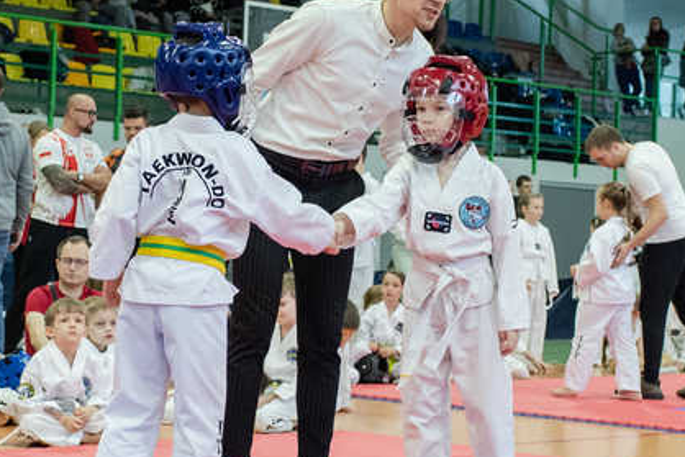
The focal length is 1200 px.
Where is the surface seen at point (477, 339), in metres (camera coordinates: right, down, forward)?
(0.41, 0.34, 3.64)

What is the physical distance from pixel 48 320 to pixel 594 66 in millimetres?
14980

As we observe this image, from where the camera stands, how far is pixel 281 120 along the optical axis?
12.6 ft

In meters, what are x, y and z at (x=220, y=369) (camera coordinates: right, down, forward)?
(-0.33, 0.38, 3.17)

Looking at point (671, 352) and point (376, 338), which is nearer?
point (376, 338)

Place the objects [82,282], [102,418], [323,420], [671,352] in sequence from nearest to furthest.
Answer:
[323,420]
[102,418]
[82,282]
[671,352]

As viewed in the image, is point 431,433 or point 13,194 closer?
point 431,433

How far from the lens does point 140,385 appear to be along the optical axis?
314 cm

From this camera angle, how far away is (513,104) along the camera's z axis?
1684 centimetres

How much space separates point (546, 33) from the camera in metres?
21.5

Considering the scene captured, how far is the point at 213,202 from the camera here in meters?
3.17

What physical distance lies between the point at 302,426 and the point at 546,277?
7589 mm

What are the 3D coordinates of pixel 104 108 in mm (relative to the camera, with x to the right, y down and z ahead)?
(-2539, -1274, 12714)

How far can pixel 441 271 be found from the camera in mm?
3678

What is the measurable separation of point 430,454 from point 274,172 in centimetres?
97

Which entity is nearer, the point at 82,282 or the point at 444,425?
the point at 444,425

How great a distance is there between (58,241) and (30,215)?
329 mm

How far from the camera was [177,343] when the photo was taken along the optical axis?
10.2 feet

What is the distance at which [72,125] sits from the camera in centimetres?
798

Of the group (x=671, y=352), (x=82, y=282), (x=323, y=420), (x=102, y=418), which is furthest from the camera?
(x=671, y=352)

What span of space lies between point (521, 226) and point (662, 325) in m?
3.29

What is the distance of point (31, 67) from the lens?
1230 centimetres

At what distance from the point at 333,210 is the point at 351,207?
1.01 feet
